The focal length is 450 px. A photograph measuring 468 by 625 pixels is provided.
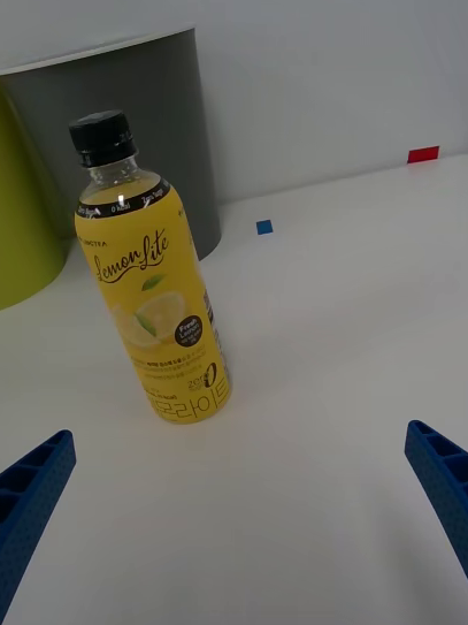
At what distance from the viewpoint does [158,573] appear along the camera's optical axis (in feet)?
0.784

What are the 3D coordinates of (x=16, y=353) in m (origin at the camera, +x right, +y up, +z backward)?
(-0.211, -0.040, -0.439)

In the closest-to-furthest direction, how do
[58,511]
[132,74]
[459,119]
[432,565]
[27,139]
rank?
1. [432,565]
2. [58,511]
3. [132,74]
4. [27,139]
5. [459,119]

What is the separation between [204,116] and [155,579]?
0.423 meters

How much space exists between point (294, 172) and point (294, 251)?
0.195 m

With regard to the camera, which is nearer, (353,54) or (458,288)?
(458,288)

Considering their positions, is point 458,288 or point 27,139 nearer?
point 458,288

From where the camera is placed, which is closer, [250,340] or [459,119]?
[250,340]

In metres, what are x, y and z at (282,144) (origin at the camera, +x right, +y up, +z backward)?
(0.066, 0.230, -0.616)

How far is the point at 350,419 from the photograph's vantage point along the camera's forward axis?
29.7cm

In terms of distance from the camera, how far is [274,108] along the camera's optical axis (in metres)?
0.588

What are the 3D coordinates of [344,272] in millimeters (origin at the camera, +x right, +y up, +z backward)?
(109, 40, -445)

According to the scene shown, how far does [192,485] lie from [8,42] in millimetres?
538

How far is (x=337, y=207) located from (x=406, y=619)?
1.518 ft

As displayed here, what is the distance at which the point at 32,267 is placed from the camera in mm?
526

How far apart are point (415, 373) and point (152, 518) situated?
0.658 feet

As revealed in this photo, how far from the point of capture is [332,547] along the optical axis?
0.232m

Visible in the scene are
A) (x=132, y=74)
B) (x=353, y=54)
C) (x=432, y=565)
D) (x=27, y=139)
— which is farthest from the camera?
(x=353, y=54)

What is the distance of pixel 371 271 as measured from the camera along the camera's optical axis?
0.437 m

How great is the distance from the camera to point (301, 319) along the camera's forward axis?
1.300 feet

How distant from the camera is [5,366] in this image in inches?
16.78

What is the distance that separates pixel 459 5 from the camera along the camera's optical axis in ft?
1.749

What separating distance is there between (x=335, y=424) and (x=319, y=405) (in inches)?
0.78
